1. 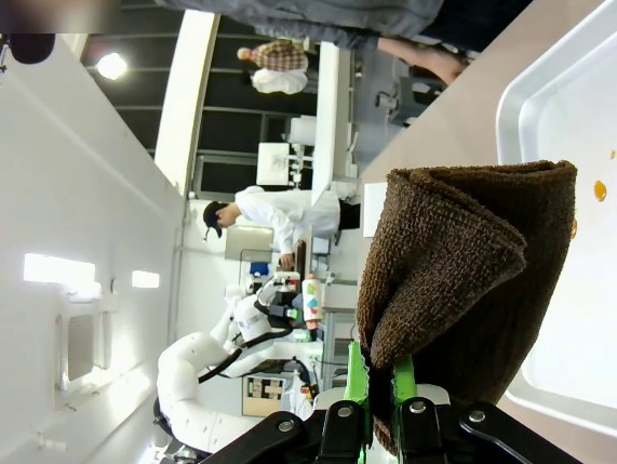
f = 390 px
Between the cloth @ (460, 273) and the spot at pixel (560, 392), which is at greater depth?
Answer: spot at pixel (560, 392)
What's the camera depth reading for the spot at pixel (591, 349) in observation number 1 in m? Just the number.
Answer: 0.28
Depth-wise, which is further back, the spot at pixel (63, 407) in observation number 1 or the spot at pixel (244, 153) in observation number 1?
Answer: spot at pixel (244, 153) in observation number 1
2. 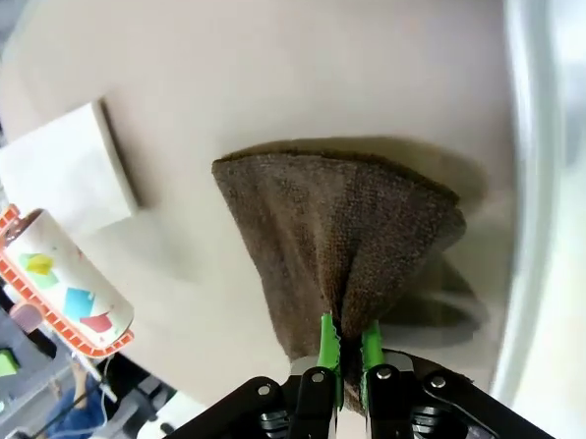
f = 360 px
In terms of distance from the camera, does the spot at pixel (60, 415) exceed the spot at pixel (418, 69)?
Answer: yes
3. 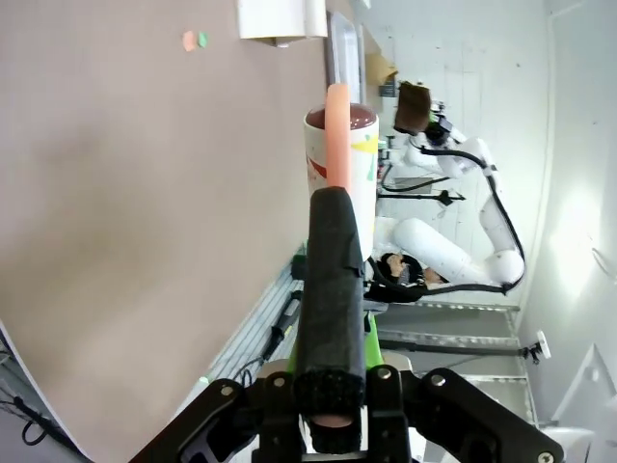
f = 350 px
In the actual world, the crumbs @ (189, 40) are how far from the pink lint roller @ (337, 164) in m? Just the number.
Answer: 0.23
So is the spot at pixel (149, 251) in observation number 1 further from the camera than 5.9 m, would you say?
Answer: no
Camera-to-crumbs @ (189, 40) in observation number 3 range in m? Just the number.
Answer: 0.28
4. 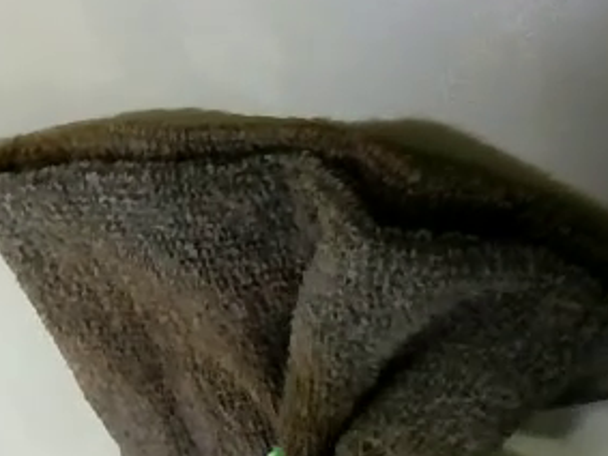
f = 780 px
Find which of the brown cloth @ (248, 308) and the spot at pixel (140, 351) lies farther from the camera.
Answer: spot at pixel (140, 351)
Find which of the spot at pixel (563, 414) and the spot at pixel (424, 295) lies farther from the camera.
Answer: spot at pixel (563, 414)
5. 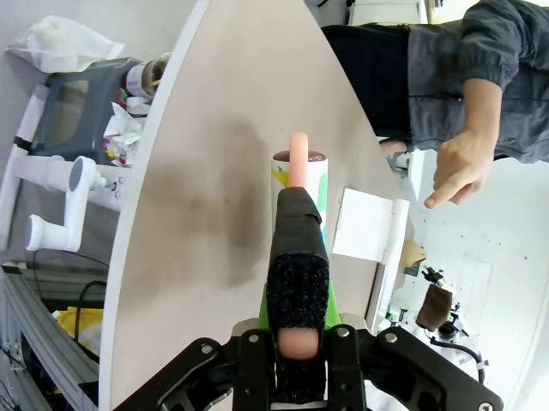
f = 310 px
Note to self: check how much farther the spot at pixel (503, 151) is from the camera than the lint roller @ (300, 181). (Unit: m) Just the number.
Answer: 0.41
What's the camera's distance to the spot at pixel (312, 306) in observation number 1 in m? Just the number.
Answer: 0.94
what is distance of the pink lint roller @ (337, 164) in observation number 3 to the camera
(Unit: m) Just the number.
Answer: 0.17
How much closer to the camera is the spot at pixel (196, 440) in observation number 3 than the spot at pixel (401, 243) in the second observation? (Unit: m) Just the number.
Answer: 0.05
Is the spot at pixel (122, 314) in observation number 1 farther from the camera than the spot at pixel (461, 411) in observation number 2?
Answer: yes
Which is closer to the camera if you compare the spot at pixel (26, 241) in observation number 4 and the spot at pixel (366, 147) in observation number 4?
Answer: spot at pixel (366, 147) in observation number 4
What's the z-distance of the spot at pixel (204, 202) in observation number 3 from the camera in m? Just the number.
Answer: 0.34
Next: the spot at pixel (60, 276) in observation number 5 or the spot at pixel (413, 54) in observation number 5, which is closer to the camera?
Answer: spot at pixel (413, 54) in observation number 5
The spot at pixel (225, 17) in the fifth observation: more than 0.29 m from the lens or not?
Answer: no
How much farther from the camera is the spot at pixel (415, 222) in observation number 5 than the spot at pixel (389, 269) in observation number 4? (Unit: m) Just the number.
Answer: 3.62
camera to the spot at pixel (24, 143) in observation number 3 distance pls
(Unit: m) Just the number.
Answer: 0.14
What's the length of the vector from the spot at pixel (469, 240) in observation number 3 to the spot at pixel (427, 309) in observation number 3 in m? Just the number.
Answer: 1.16
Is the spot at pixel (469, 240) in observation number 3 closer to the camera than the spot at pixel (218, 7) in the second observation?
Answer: no
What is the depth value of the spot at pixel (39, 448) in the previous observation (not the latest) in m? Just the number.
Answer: 0.23
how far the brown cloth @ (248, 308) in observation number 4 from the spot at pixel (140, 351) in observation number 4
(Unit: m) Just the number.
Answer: 0.03
